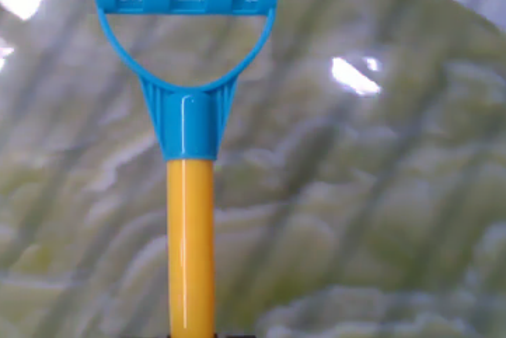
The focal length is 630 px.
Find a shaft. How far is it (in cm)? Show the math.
Location: (191, 247)
Edge pixels: (169, 264), (214, 263)
Span in pixels = √((214 - 169)² + (264 - 263)²) = 45 px
Physical span ≈ 1.1 cm
Depth = focal length · physical span / span in pixels = 630 · 1.1 / 45 = 15.4 cm
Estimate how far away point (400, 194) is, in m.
0.36
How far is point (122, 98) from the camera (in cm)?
36.5
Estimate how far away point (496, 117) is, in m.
0.36
